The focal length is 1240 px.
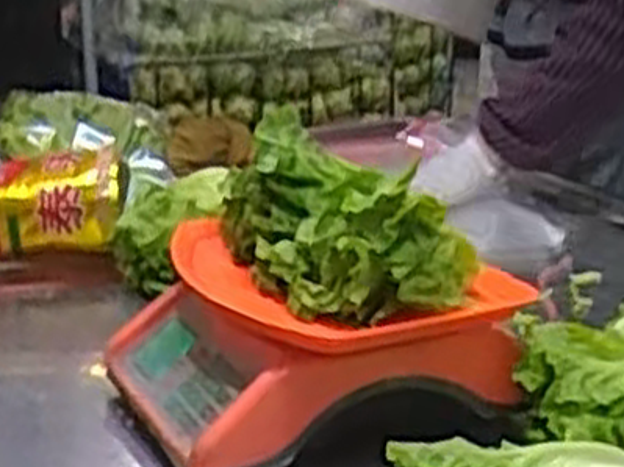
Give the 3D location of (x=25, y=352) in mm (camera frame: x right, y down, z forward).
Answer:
(-288, 120, 1255)

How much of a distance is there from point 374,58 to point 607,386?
1.735 m

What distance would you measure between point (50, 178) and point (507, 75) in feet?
2.155

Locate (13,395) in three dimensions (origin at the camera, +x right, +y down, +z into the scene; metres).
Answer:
(-0.268, 0.146, 1.121)

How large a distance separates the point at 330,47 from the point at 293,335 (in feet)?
5.745

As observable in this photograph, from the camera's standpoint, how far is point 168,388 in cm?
100.7

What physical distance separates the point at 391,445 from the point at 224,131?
40.24 inches

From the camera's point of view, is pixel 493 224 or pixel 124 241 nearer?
pixel 124 241

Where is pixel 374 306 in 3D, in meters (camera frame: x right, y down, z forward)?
(0.047, 0.055, 0.923)

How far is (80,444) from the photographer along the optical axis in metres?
1.015

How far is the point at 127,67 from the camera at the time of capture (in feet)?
8.010

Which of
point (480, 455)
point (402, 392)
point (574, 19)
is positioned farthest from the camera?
point (574, 19)

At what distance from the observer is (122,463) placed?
0.970 meters

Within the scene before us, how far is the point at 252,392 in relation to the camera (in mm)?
903

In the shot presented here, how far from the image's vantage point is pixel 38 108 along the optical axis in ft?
5.430

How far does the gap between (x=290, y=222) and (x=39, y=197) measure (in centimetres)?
43.5

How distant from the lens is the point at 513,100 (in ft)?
5.438

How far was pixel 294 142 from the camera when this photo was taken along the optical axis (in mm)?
994

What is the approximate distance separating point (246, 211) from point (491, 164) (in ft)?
2.099

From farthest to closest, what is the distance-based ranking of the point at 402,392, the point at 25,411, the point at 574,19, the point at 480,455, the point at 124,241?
1. the point at 574,19
2. the point at 124,241
3. the point at 25,411
4. the point at 402,392
5. the point at 480,455

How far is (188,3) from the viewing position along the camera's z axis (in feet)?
8.106

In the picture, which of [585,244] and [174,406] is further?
[585,244]

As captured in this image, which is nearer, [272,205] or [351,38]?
[272,205]
